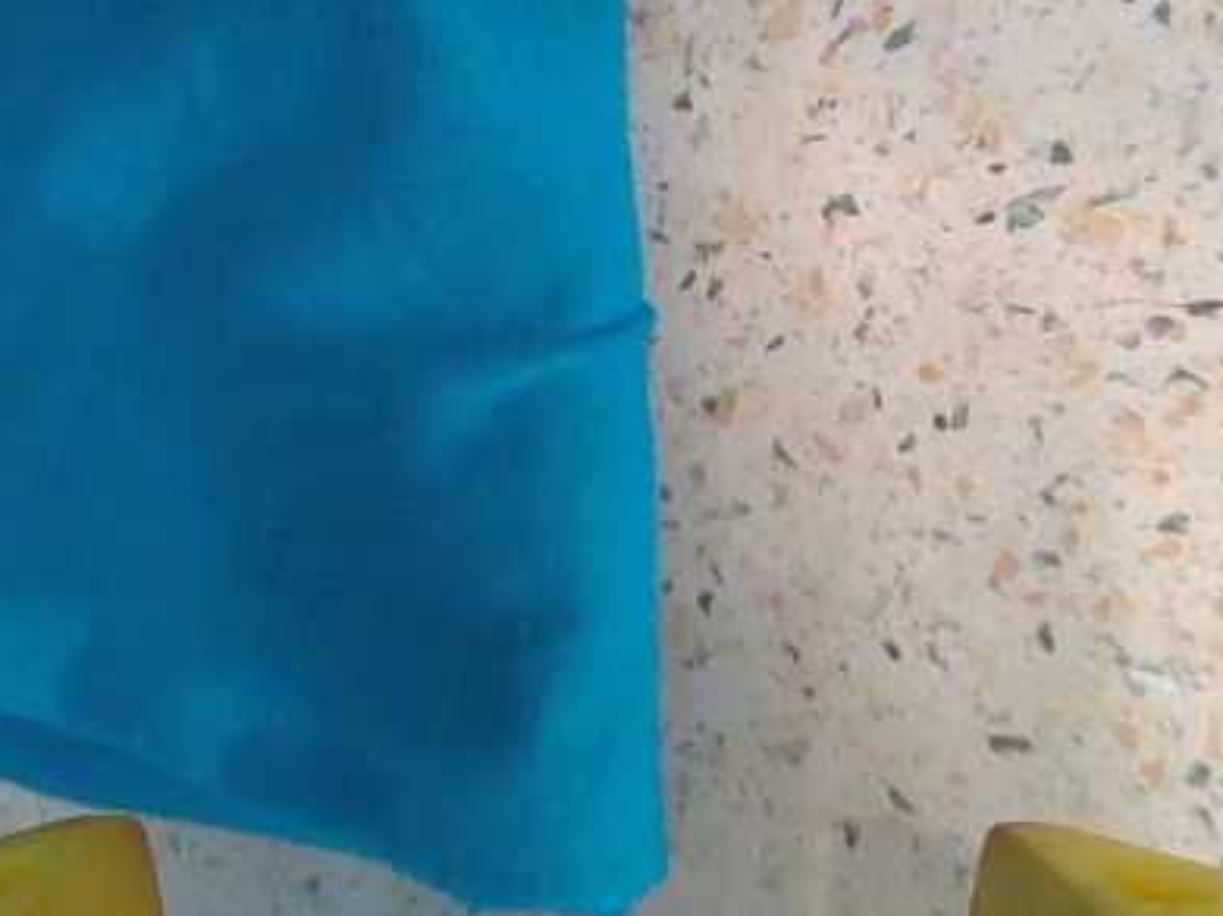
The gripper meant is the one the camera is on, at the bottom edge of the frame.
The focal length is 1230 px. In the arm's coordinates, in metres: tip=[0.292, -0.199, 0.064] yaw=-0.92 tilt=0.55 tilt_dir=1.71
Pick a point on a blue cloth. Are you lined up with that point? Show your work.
Blue cloth: at (92, 243)
Where the gripper would land: (780, 658)
Gap right in the image ≈ -0.092 m
Gap up in the image ≈ 0.045 m
Image right, in the arm's axes = (cos(yaw), sin(yaw)) = (cos(-0.92), sin(-0.92)) = (0.606, -0.796)
Image up, in the arm's axes = (-sin(yaw), cos(yaw)) = (0.796, 0.606)
Move = gap right × image right + gap up × image up = -0.092 × (0.606, -0.796) + 0.045 × (0.796, 0.606) = (-0.020, 0.101) m
Goal = tip + move = (0.292, -0.199) + (-0.020, 0.101) = (0.272, -0.098) m
Length of the move = √((-0.020)² + 0.101²) = 0.103 m
Lined up (within 0.02 m)? 0.103 ≥ 0.02, so no
